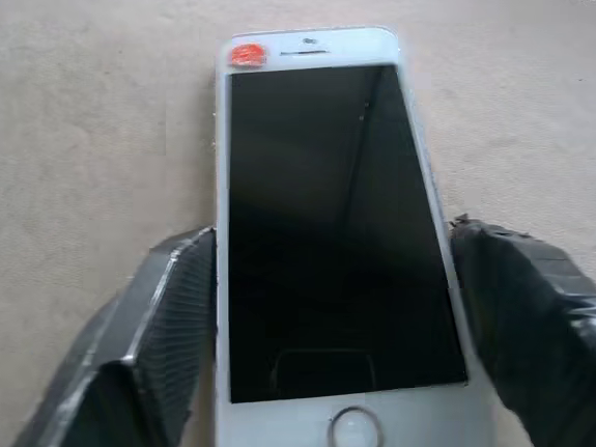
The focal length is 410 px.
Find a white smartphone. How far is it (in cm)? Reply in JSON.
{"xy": [345, 355], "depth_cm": 8.6}
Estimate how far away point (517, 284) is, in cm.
7.4
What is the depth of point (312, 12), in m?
0.16
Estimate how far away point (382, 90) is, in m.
0.12
